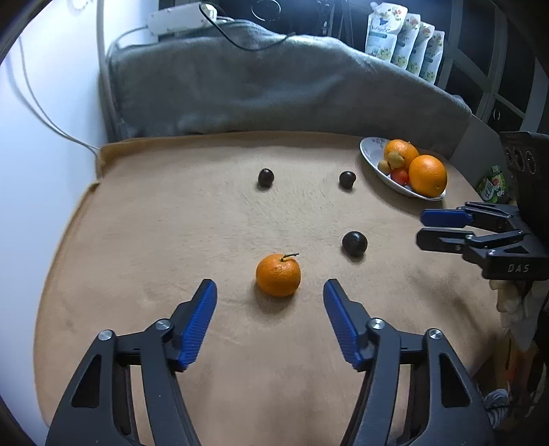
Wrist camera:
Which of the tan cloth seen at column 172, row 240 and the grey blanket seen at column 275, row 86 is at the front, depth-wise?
Between the tan cloth seen at column 172, row 240 and the grey blanket seen at column 275, row 86, the one more in the foreground is the tan cloth.
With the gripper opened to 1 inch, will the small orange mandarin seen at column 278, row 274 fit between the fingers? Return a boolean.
False
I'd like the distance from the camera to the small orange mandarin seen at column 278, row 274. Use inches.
From the lens, the small orange mandarin seen at column 278, row 274 is about 6.2 inches away.
